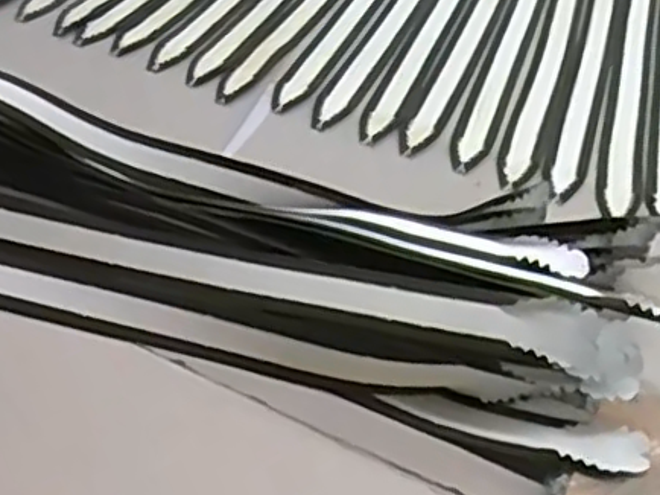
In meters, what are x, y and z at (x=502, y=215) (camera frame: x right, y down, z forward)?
(0.121, -0.023, 0.638)

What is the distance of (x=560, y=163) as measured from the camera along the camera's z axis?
75.3 centimetres

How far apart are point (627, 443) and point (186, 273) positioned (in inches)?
10.68

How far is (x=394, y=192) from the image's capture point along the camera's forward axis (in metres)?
0.694

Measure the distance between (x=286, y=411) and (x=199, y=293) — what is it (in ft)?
0.294

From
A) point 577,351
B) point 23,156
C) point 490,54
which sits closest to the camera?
point 577,351

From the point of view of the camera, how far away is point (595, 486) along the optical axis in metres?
0.490

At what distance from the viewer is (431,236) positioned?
0.585 metres

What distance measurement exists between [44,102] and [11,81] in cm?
2.9

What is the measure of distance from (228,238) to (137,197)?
7.1cm

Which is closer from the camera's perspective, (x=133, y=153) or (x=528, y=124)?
(x=133, y=153)

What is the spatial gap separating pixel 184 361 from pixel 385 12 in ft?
1.728

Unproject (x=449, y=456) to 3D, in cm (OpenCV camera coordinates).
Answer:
(6.7, 11.9, 50.7)

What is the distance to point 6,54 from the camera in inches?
28.32

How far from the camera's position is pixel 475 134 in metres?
0.761

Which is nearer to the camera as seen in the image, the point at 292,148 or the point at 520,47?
the point at 292,148

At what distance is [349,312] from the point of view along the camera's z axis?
511mm

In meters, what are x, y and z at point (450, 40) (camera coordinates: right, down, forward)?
(0.118, -0.207, 0.887)

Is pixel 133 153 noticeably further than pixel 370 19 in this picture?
No

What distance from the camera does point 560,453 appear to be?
50.6 cm

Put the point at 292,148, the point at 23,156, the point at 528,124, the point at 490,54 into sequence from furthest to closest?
1. the point at 490,54
2. the point at 528,124
3. the point at 292,148
4. the point at 23,156

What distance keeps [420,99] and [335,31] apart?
13.1 centimetres

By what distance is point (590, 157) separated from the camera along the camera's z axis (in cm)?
77.1
